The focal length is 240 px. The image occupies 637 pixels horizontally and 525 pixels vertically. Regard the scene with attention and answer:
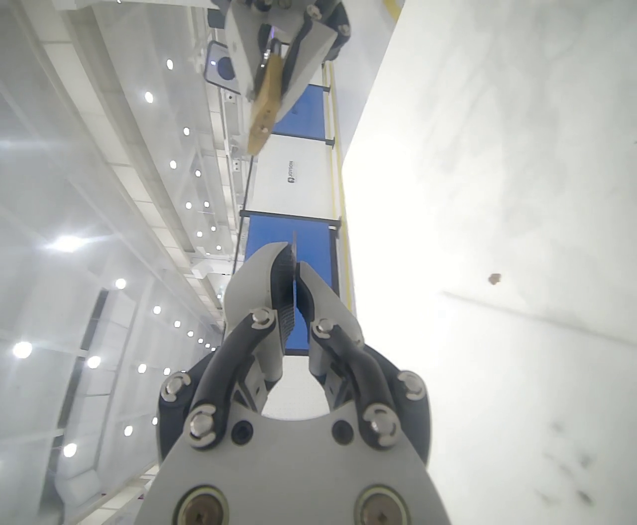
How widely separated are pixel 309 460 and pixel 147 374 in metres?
6.435

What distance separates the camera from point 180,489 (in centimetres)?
4.8

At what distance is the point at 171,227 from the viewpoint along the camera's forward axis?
532.3cm

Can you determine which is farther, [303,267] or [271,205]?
[271,205]

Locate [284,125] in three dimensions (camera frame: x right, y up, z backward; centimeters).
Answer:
(-23.2, 198.5, -333.7)

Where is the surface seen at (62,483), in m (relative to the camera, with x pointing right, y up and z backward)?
(-3.645, -3.347, -3.072)

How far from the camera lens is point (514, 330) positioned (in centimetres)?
20.3

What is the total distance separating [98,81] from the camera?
9.909 ft

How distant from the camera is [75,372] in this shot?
3455 mm

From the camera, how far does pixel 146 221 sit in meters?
4.808

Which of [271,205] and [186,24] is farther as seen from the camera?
[186,24]

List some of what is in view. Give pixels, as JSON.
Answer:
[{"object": "thin key", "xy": [295, 243]}]

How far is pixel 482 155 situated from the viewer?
0.252m

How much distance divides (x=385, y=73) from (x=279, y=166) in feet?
8.731

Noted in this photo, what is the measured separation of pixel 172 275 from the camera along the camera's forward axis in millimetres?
5620

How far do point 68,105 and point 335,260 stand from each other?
4230 mm

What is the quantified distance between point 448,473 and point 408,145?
18.34 inches

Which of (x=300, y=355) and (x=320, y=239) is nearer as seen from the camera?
(x=300, y=355)
